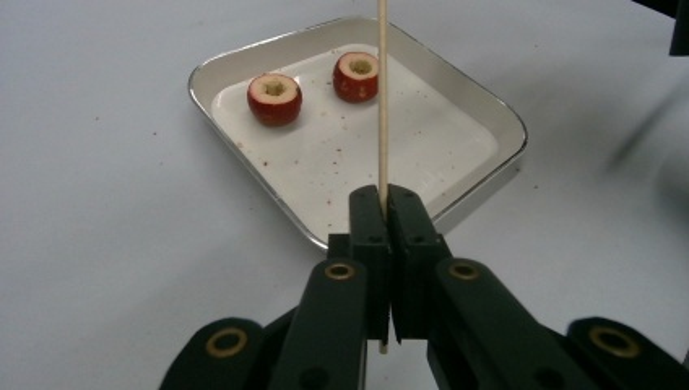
Question: depth of the spot at (124, 251)
Use m.
Answer: Roughly 0.147 metres.

Question: How far is the spot at (283, 259) located from the spot at (124, 251)? Use m.
Answer: The distance is about 0.066 metres.

Question: Please report the distance between the lens and the spot at (203, 205). Use m.
Answer: 0.164 metres.

